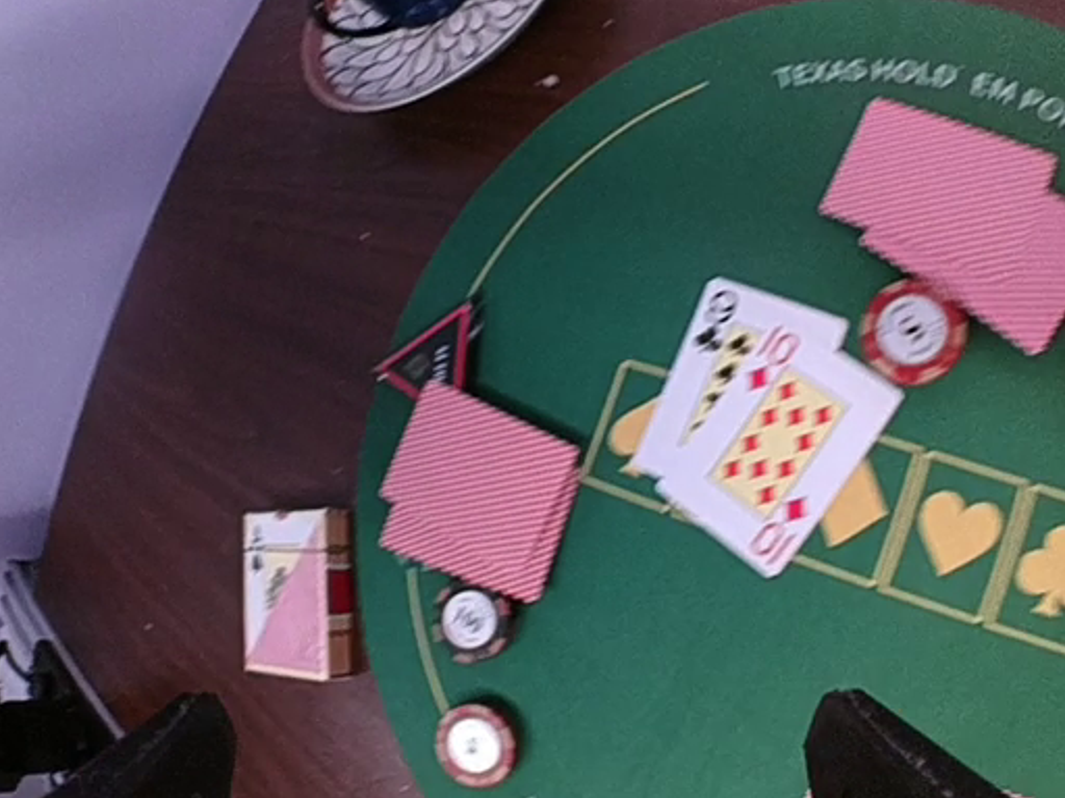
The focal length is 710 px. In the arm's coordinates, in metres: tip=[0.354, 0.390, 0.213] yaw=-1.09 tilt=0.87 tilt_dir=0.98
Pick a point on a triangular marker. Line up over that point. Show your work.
Triangular marker: pixel (433, 352)
Going straight down, the gripper lands at: (764, 643)
Offset right in the image ≈ -0.146 m
Offset up in the image ≈ 0.143 m
Image right, in the arm's axes = (cos(yaw), sin(yaw)) = (cos(-1.09), sin(-1.09)) = (0.462, -0.887)
Image up, in the arm's axes = (-sin(yaw), cos(yaw)) = (0.887, 0.462)
Move = offset right × image right + offset up × image up = -0.146 × (0.462, -0.887) + 0.143 × (0.887, 0.462) = (0.059, 0.196) m
Target = tip + move = (0.354, 0.390) + (0.059, 0.196) = (0.413, 0.586) m
Distance to move = √(0.059² + 0.196²) = 0.205 m
Lined up before moving (within 0.02 m)? 0.205 ≥ 0.02, so no
